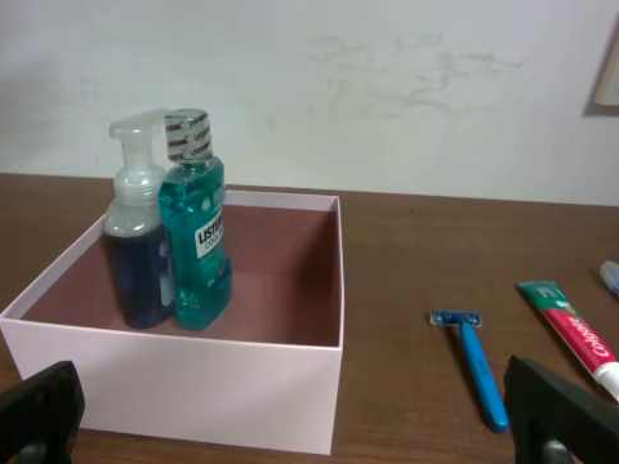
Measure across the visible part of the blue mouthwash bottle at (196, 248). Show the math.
True size ≈ 17.9 cm
Edge pixels: (186, 109), (203, 329)
Size in pixels = √((203 - 186)² + (329 - 109)²) = 221 px
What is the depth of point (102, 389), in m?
0.25
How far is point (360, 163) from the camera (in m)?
0.61
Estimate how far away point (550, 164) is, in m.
0.58
